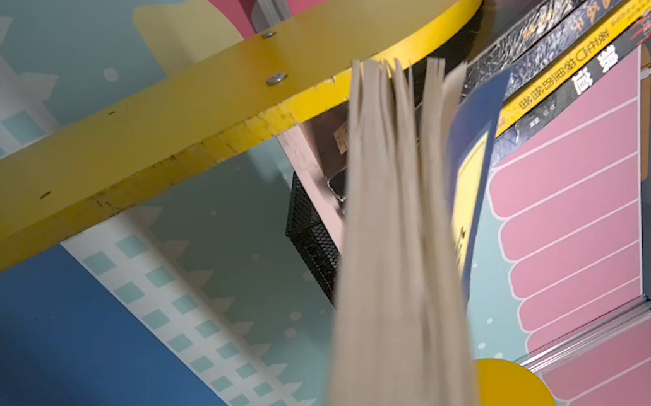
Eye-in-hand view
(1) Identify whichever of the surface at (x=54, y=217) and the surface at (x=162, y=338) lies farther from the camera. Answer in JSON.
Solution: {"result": "surface at (x=162, y=338)"}
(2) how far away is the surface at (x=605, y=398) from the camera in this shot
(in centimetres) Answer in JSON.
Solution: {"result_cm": 78.7}
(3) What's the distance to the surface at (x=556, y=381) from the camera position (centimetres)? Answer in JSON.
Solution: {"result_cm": 86.5}
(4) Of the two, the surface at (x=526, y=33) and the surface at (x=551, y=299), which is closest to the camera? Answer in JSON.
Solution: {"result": "surface at (x=526, y=33)"}
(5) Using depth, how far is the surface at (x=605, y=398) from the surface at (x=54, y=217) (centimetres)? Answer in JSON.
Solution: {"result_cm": 99.4}
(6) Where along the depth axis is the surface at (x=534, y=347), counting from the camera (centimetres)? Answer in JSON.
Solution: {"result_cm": 91.3}
